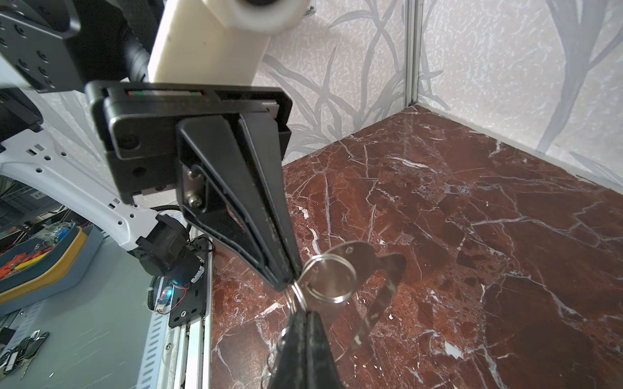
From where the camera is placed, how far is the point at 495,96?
0.51 m

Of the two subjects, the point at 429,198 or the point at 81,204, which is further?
the point at 429,198

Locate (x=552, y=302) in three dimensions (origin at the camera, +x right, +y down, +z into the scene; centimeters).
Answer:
(32.3, 12.9, 28.4)

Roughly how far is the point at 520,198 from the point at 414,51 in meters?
0.50

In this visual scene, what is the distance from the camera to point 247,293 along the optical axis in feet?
1.38

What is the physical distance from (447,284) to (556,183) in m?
0.28

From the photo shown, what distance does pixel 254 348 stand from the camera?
1.153ft

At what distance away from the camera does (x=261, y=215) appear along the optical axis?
0.10 metres

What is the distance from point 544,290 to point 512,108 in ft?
1.27

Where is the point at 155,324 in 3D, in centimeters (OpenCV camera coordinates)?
(-29.1, 23.6, 43.1)

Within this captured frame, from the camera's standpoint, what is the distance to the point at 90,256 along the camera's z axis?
61.5cm

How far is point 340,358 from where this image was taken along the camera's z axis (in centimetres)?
30.8

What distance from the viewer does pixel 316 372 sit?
0.06 m

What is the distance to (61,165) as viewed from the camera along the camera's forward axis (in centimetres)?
30.6

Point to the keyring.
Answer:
[330,278]

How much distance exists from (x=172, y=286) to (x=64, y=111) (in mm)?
471

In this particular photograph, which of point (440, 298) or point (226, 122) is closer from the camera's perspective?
point (226, 122)

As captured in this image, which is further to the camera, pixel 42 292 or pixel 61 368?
pixel 42 292
